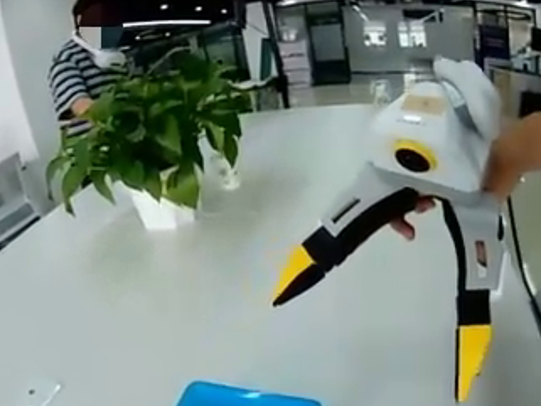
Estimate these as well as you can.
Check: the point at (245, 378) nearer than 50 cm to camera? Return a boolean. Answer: True
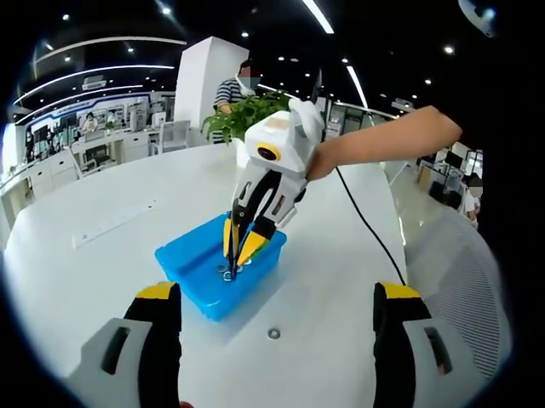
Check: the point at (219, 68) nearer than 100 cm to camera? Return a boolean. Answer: False
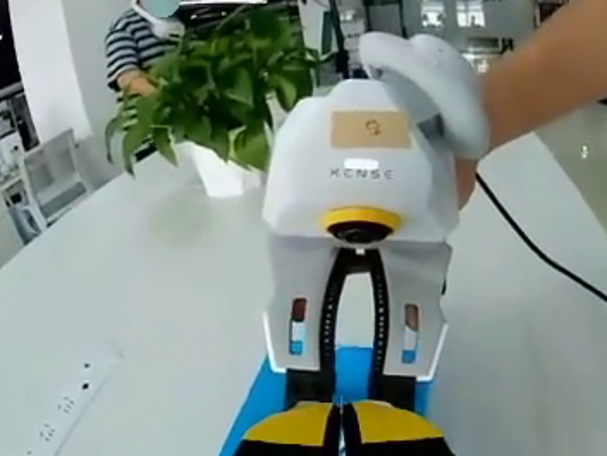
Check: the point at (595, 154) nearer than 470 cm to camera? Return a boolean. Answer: True
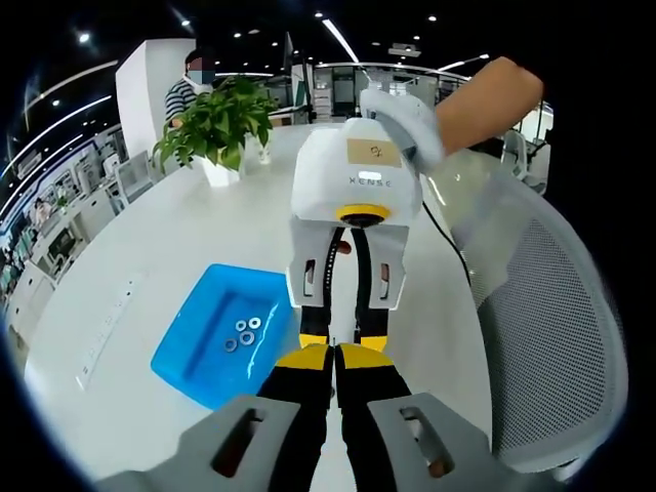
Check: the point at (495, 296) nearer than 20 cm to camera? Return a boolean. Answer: False
